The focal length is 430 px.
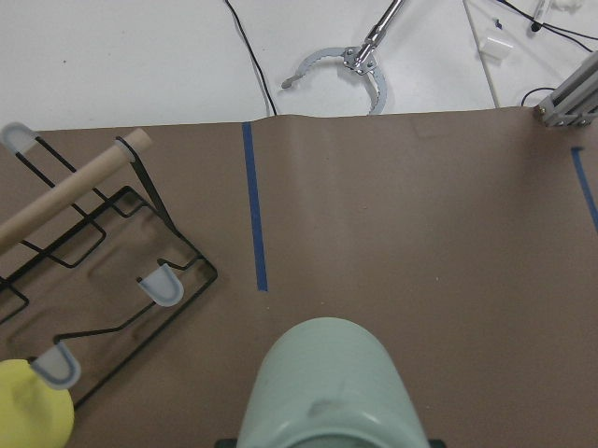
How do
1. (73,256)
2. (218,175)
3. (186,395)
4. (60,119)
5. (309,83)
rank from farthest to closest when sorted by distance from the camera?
1. (309,83)
2. (60,119)
3. (218,175)
4. (73,256)
5. (186,395)

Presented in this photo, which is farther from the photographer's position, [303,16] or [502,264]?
[303,16]

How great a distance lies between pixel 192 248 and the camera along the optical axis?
439mm

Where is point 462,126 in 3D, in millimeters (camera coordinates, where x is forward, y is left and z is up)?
(529, -198, 122)

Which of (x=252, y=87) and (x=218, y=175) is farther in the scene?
(x=252, y=87)

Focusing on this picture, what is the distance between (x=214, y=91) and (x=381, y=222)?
323mm

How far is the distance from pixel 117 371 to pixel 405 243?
30.9 centimetres

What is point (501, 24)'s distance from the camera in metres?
0.732

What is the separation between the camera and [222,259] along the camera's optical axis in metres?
0.438

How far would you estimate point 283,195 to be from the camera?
1.542 ft

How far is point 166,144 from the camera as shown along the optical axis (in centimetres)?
47.2

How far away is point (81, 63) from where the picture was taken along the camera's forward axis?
2.012ft

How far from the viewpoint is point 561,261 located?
1.595 feet

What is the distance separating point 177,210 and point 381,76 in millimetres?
386

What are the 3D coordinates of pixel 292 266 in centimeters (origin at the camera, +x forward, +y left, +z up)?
(44.5, 0.7, -4.1)

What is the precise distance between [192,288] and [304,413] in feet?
1.059

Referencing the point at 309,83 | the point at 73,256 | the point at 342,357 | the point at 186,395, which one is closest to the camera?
the point at 342,357

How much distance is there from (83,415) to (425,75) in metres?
0.635

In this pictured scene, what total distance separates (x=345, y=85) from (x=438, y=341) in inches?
15.74

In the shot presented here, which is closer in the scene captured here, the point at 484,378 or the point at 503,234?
the point at 484,378

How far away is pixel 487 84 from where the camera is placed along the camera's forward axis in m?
0.689

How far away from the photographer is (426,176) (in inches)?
19.67

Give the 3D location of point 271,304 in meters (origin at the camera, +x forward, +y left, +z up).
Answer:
(0.429, 0.028, -0.077)
